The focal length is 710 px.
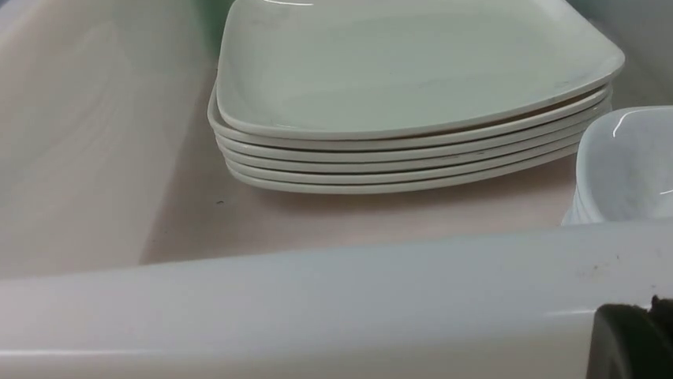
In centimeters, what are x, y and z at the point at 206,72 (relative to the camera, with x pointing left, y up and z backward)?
(10.2, 9.2, -56.7)

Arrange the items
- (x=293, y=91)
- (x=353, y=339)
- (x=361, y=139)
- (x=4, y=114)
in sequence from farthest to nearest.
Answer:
1. (x=293, y=91)
2. (x=361, y=139)
3. (x=4, y=114)
4. (x=353, y=339)

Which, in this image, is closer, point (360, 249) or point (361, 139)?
point (360, 249)

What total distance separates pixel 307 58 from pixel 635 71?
0.237m

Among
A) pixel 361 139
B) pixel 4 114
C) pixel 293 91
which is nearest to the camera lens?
pixel 4 114

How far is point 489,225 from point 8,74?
0.240 metres

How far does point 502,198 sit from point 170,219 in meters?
0.192

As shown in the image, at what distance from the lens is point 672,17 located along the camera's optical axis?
45.8 cm

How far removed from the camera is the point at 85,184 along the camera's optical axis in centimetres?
35.6

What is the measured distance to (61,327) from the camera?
15.0 cm

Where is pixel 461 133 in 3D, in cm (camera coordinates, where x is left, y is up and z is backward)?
(-6.5, 2.9, -36.8)

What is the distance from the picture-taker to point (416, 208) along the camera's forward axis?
400mm

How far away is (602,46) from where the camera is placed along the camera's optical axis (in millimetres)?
406

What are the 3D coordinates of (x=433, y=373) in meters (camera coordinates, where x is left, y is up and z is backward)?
(-0.019, -0.037, -0.142)

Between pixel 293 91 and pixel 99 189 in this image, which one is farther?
pixel 293 91

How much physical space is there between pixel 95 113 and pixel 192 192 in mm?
88

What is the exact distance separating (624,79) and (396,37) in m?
0.166

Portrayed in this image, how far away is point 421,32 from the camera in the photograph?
50.9cm

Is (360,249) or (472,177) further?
(472,177)

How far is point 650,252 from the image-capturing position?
143mm

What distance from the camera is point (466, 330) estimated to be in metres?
0.137

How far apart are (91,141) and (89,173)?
1.7 centimetres

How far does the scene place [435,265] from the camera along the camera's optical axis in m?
0.149
